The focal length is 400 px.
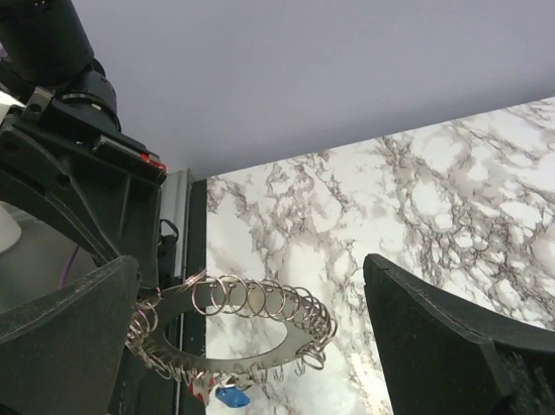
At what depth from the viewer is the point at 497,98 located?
0.790m

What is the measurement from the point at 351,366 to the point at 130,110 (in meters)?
0.557

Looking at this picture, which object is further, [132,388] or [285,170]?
[285,170]

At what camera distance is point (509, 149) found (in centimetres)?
66.5

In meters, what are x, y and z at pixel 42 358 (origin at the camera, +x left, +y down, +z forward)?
(0.051, 0.033, 0.084)

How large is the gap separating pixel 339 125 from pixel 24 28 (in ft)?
1.951

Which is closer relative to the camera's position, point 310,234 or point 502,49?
point 310,234

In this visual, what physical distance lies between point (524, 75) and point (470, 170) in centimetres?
28.0

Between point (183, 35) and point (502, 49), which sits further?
point (502, 49)

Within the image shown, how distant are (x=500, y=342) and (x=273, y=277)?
0.491m

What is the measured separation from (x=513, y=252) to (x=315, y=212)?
27.4cm

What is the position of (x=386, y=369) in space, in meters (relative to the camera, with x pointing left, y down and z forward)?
(-0.034, 0.050, 0.122)

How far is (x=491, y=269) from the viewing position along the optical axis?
1.632 ft

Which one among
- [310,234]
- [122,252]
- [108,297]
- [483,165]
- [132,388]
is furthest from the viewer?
[483,165]

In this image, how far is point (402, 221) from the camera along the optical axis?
1.919 feet

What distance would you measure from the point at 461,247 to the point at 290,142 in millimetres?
382

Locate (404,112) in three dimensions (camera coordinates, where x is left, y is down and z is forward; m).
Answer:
(-0.247, -0.185, 0.781)

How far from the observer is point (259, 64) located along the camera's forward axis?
682 mm

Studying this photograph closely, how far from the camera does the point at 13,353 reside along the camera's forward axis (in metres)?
0.074

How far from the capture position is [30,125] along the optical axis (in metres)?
0.224

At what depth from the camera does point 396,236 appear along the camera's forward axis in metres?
0.566

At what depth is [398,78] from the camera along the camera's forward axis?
0.735 m

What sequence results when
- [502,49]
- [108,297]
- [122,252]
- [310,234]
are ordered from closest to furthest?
[108,297] → [122,252] → [310,234] → [502,49]
